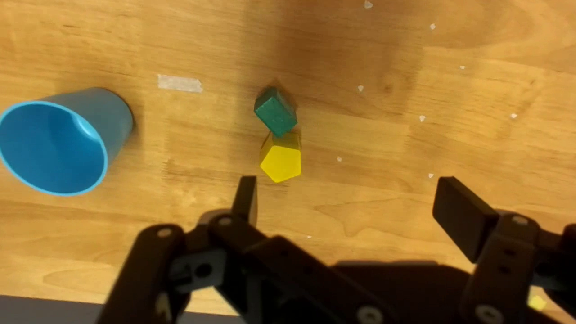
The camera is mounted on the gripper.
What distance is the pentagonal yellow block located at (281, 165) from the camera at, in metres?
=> Looks like 0.300 metres.
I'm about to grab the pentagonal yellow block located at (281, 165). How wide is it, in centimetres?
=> That'd be about 3.7 centimetres.
